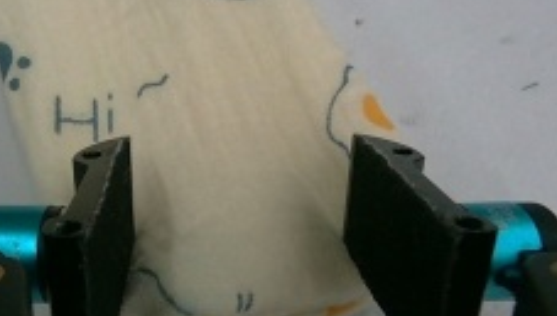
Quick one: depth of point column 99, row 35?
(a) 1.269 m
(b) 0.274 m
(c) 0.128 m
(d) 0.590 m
(c) 0.128 m
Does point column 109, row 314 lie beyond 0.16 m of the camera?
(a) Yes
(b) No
(b) No
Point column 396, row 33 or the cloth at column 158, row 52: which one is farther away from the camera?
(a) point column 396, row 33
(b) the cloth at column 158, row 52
(a) point column 396, row 33
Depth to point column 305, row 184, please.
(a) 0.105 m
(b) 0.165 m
(a) 0.105 m
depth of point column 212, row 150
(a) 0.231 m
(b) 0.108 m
(b) 0.108 m
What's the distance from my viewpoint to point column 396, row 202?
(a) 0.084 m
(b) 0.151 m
(a) 0.084 m
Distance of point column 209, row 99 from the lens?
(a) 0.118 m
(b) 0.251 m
(a) 0.118 m
